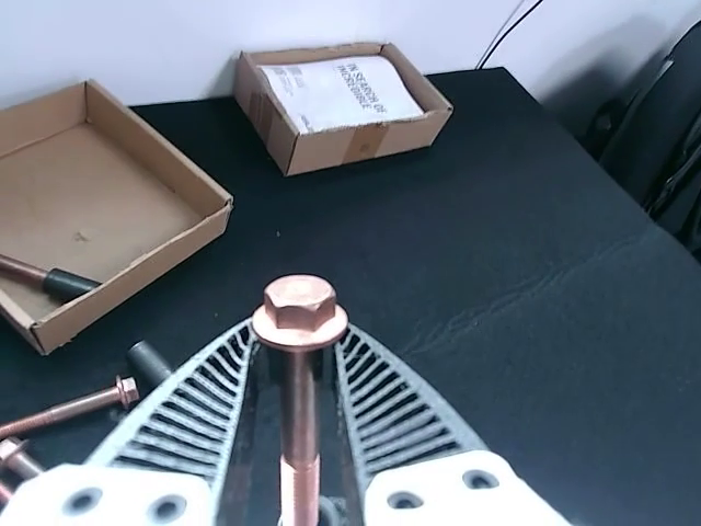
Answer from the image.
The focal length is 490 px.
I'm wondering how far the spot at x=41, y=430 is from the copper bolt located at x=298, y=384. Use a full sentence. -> The estimated distance from the spot at x=41, y=430 to the copper bolt located at x=298, y=384 is 236 millimetres.
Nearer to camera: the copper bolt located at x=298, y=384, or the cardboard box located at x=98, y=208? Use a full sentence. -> Of the copper bolt located at x=298, y=384 and the cardboard box located at x=98, y=208, the camera is closer to the copper bolt.
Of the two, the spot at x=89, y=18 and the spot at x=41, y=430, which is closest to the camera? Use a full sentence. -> Between the spot at x=89, y=18 and the spot at x=41, y=430, the one more in the foreground is the spot at x=41, y=430.
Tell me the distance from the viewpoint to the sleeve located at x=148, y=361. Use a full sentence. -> The sleeve located at x=148, y=361 lies at roughly 299 millimetres from the camera.
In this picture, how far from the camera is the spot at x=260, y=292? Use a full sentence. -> The camera is separated from the spot at x=260, y=292 by 371 millimetres.
